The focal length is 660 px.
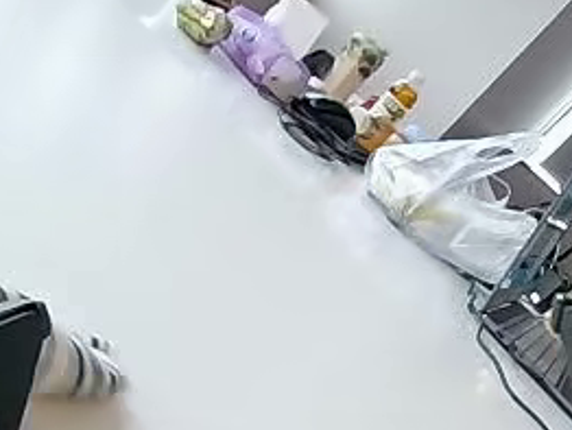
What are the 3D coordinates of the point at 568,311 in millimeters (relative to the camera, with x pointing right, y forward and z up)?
(42, 96, -14)

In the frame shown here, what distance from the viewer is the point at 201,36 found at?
0.91 m

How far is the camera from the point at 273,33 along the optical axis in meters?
0.99

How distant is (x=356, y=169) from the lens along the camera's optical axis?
3.342 ft

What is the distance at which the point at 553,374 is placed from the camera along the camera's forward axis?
831 millimetres

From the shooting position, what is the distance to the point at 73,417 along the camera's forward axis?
23.8 centimetres

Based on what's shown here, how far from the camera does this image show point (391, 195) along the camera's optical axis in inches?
36.41

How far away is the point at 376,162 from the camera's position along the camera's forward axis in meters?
0.97

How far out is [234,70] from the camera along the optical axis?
0.96 m

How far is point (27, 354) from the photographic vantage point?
0.10 metres
